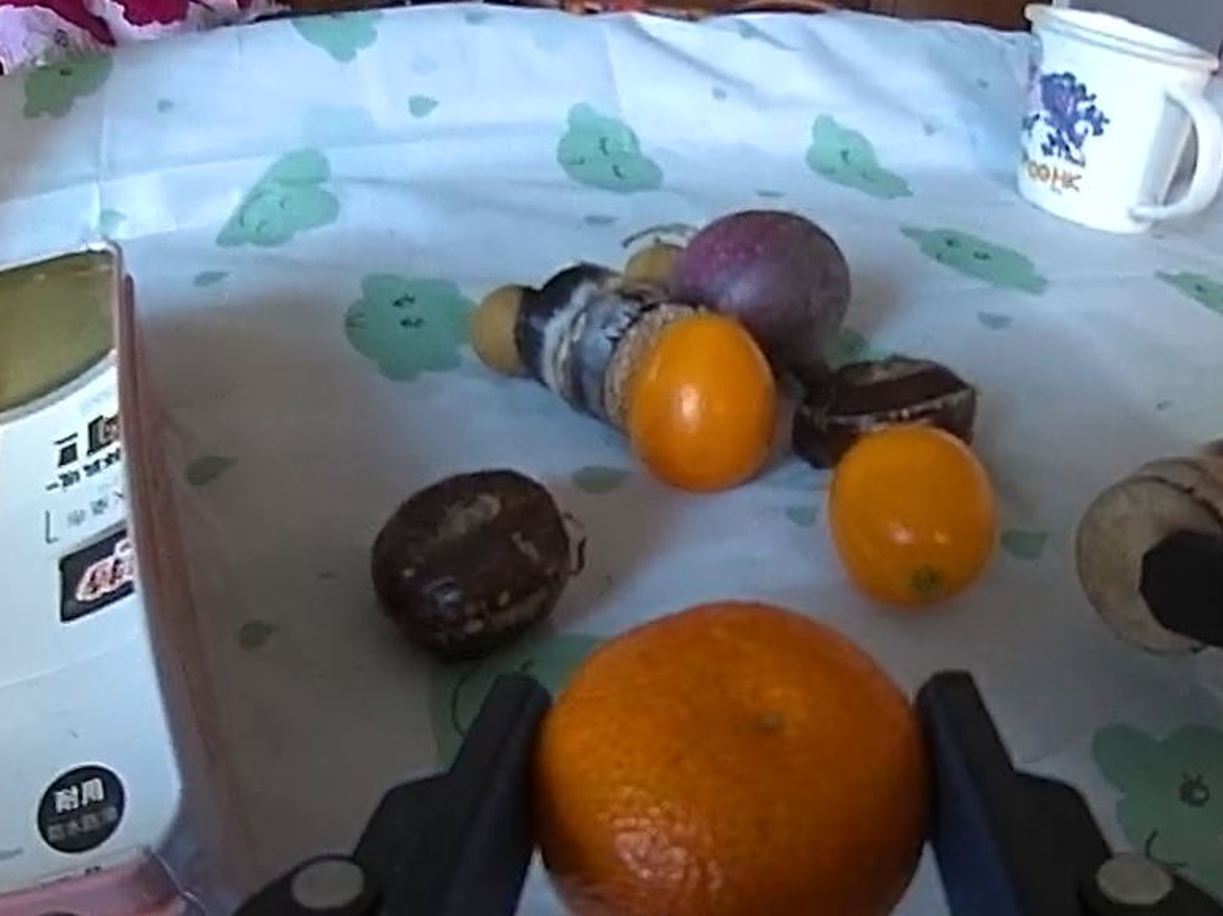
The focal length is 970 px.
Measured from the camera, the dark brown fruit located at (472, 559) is 17.2 cm away.
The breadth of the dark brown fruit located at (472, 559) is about 3.9 cm.
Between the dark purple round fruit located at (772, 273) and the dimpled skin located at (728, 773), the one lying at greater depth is the dark purple round fruit.
